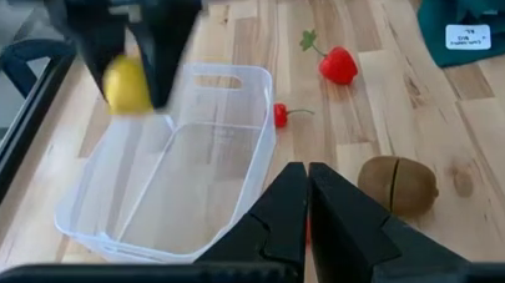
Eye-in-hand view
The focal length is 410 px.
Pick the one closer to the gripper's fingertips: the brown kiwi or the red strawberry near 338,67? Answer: The brown kiwi.
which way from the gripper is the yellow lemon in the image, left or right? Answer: Left.
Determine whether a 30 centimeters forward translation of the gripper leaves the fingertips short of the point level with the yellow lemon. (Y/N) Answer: N.
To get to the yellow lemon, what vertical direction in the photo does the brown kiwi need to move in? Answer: Up.
